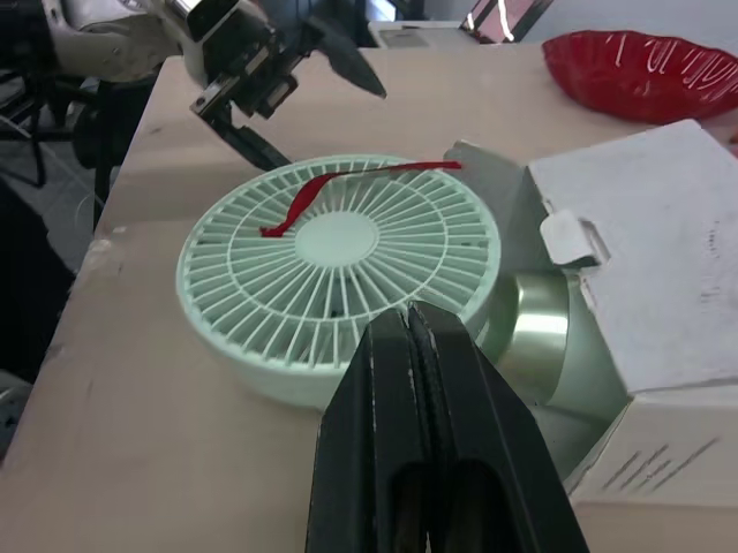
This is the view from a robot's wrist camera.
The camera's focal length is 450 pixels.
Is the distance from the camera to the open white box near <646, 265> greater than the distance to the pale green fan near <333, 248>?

No

